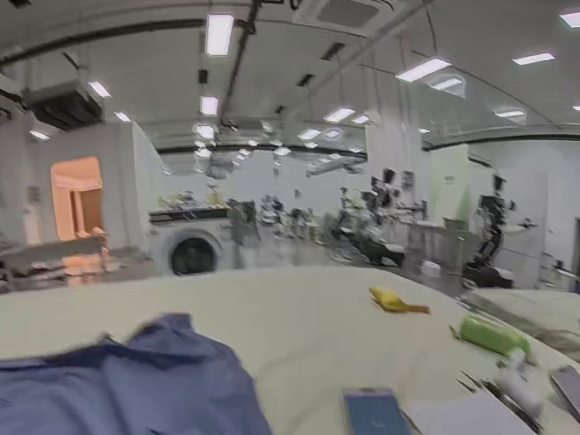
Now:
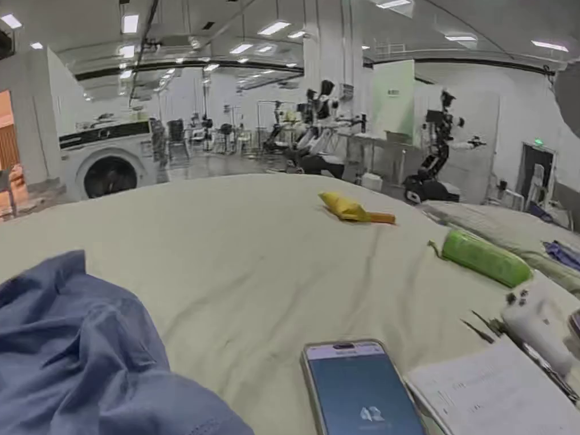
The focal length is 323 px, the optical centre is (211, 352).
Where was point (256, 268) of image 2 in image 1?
[317, 342]
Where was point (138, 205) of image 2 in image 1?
[227, 287]
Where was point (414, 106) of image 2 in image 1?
[469, 192]
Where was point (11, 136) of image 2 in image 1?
[95, 200]
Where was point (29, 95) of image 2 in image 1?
[115, 164]
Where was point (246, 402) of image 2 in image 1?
[305, 417]
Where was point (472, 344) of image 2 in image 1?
[458, 392]
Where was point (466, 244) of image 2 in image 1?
[475, 326]
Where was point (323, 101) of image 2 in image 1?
[385, 189]
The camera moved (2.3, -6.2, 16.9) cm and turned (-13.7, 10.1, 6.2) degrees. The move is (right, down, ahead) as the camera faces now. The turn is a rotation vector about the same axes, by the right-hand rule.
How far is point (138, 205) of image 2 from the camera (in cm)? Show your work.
In image 1: (227, 287)
Lens distortion: too large to triangulate
Estimated depth ~ 71.0 cm
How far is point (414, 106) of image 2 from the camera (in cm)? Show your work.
In image 1: (469, 192)
Lens distortion: too large to triangulate
Estimated depth ~ 320.3 cm
